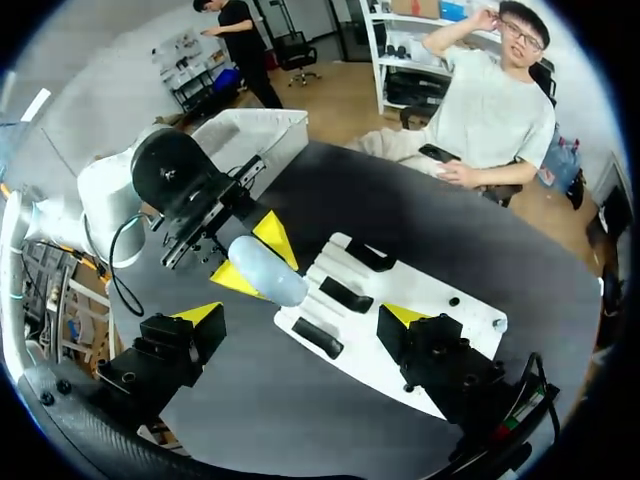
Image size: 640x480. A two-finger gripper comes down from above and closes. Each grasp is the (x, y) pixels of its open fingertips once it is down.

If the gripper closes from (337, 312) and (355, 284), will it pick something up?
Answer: Yes

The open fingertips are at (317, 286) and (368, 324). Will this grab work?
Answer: Yes

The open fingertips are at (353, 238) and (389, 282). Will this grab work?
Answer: Yes

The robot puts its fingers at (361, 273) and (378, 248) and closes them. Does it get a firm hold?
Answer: Yes

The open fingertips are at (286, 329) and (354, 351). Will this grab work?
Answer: Yes

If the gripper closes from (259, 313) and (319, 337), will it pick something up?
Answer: No

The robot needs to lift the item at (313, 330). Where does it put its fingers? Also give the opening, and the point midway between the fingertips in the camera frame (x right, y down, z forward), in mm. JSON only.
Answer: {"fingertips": [[310, 352], [330, 324]], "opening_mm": 43, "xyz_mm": [14, 127, 235]}

